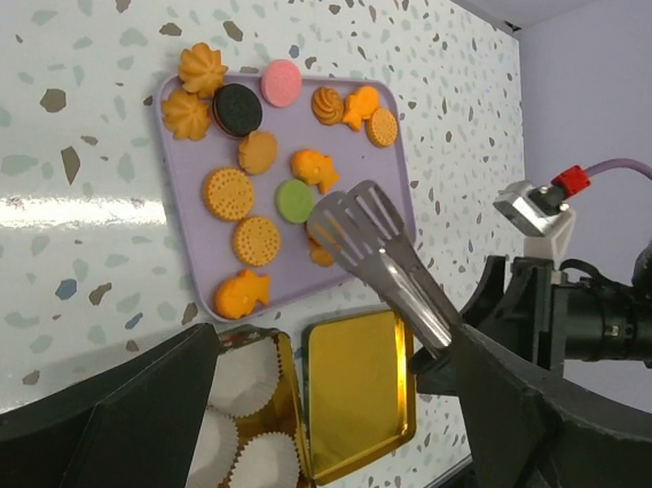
1. Is the flat purple tray near column 180, row 227 positioned less than 60 centimetres from the arm's fingertips?
yes
